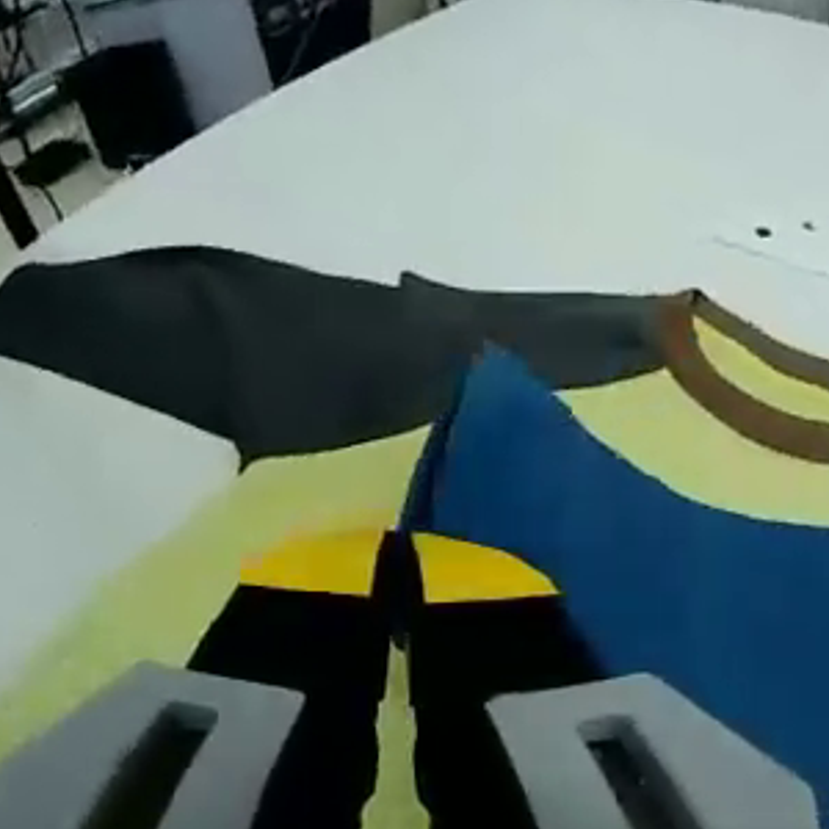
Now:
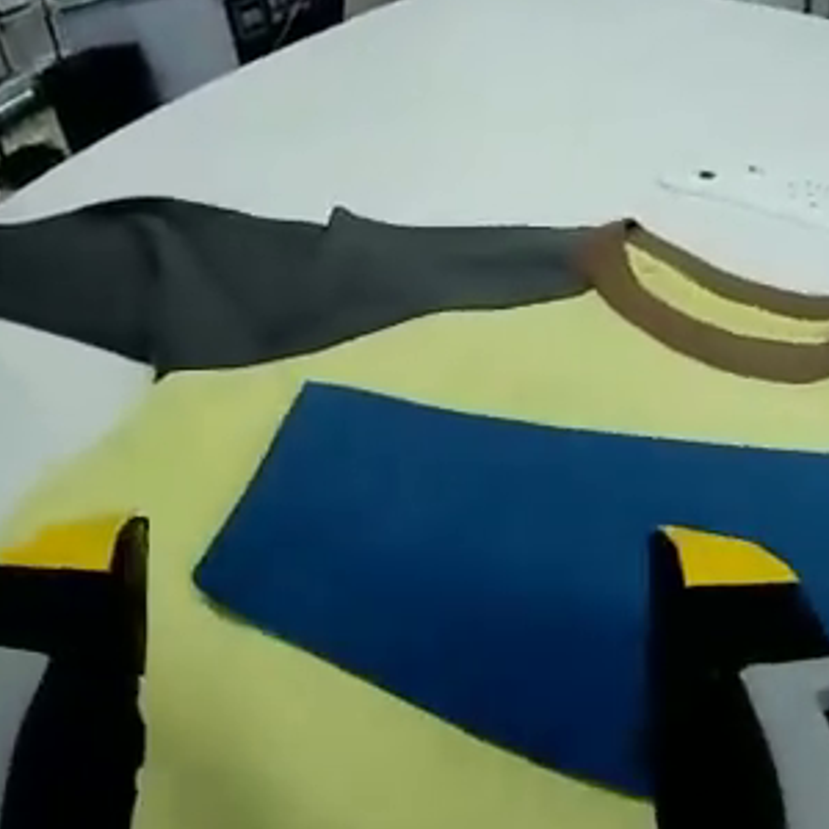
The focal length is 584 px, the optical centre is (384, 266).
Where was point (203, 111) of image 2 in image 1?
[243, 140]
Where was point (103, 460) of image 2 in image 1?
[191, 545]
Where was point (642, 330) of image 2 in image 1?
[710, 411]
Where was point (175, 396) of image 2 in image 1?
[263, 482]
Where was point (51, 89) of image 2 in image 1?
[74, 85]
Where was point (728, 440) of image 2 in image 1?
[786, 524]
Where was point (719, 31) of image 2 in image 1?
[762, 54]
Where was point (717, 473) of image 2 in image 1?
[776, 557]
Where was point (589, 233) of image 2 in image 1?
[659, 304]
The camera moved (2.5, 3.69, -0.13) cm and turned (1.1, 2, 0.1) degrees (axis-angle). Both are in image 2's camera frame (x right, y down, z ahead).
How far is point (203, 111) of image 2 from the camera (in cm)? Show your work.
In image 1: (243, 140)
Lens distortion: too large to triangulate
Depth by eye: about 49.8 cm
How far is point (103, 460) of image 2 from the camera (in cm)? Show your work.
In image 1: (191, 545)
Lens distortion: too large to triangulate
Depth by eye: about 19.0 cm
